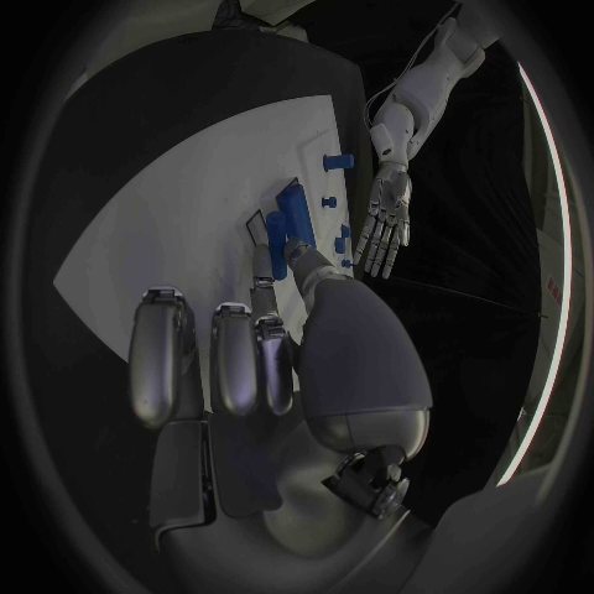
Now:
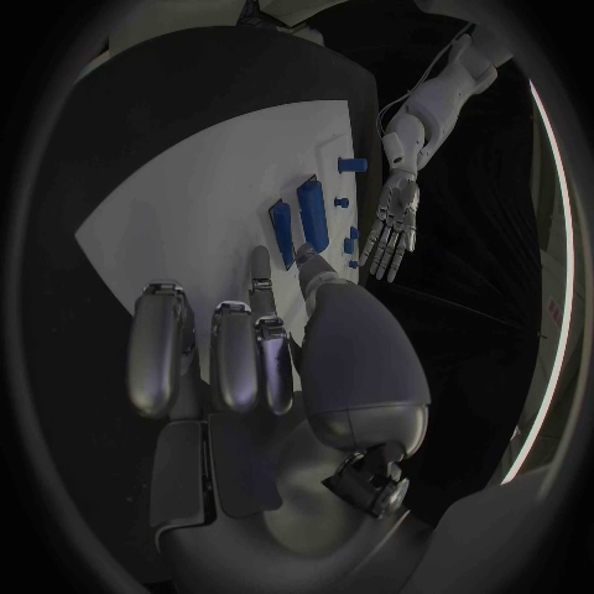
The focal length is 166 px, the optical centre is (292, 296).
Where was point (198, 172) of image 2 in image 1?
[168, 194]
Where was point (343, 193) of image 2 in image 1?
[330, 192]
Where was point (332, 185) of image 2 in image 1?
[318, 185]
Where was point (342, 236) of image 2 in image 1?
[332, 237]
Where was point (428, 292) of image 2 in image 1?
[426, 282]
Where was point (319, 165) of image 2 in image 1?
[303, 165]
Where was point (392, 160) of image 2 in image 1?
[381, 152]
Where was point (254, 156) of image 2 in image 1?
[228, 167]
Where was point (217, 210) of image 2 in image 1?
[191, 231]
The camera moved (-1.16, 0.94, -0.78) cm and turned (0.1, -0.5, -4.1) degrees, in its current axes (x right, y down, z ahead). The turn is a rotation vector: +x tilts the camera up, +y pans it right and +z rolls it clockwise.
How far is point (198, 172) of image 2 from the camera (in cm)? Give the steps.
Match in image 1: (168, 194)
Lens distortion: too large to triangulate
Depth by eye ≈ 9.1 cm
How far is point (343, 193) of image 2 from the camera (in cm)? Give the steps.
Match in image 1: (330, 192)
Lens distortion: too large to triangulate
Depth by eye ≈ 26.0 cm
